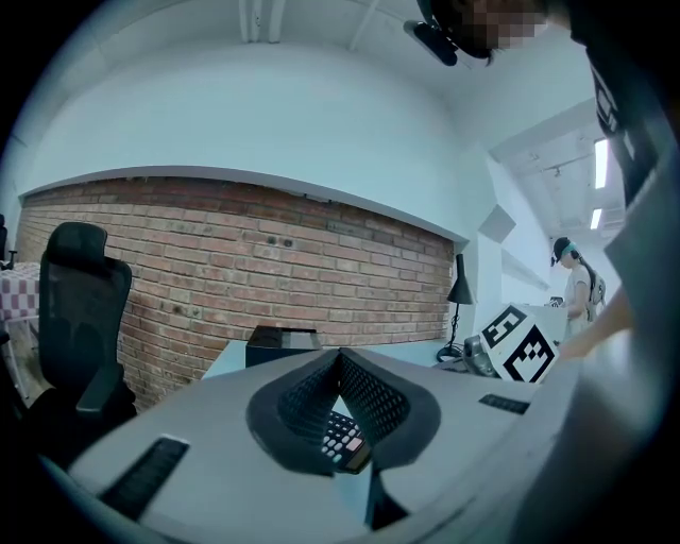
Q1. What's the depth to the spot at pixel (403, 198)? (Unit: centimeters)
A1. 68.0 cm

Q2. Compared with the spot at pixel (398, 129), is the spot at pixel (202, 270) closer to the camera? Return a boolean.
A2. true

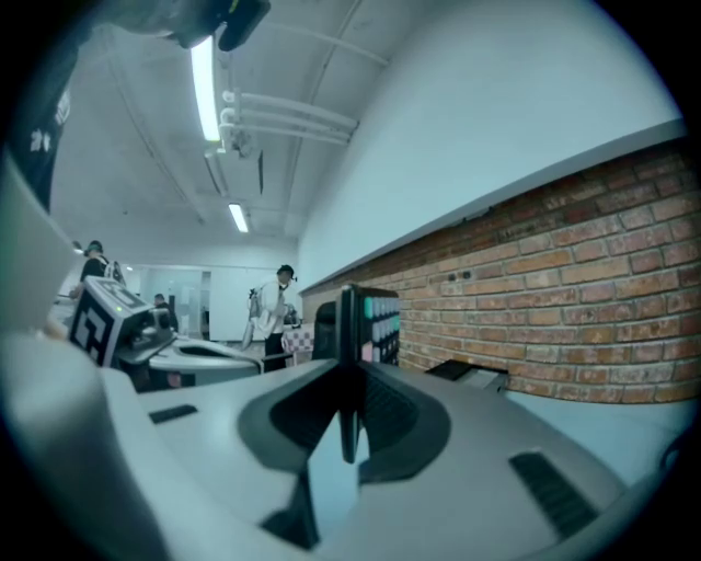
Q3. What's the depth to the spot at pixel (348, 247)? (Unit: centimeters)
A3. 129.4 cm

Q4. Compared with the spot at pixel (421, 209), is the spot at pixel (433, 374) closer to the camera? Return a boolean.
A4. true

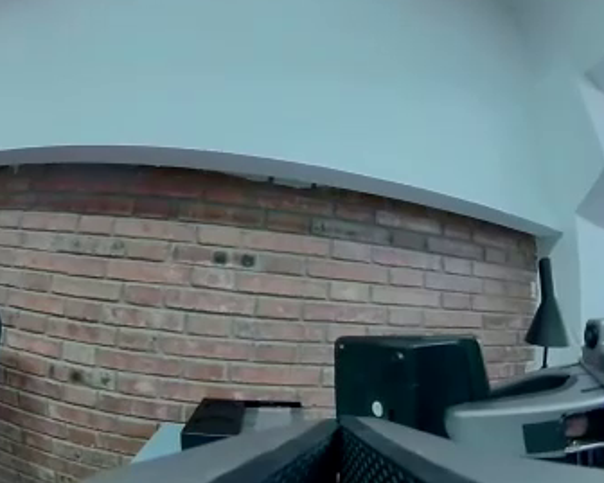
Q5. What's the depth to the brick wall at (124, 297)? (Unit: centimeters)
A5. 63.2 cm

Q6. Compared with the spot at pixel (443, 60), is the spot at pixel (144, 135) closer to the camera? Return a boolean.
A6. true

